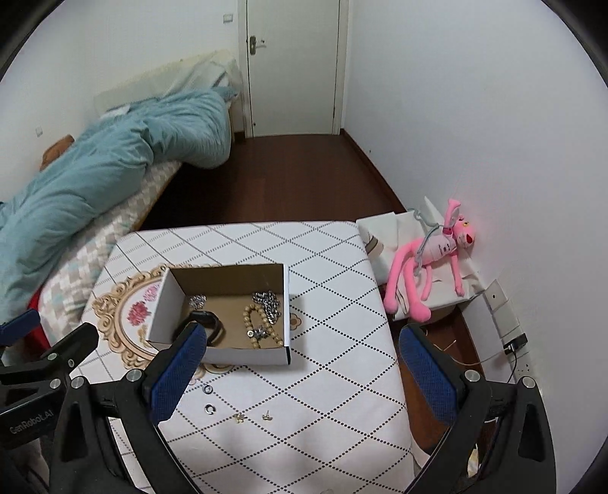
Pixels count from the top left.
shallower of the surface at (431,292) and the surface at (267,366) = the surface at (267,366)
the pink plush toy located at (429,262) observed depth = 716mm
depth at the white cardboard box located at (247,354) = 250mm
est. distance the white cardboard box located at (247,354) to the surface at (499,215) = 743mm
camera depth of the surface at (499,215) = 510mm
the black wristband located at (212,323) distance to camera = 323mm
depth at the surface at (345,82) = 1680mm
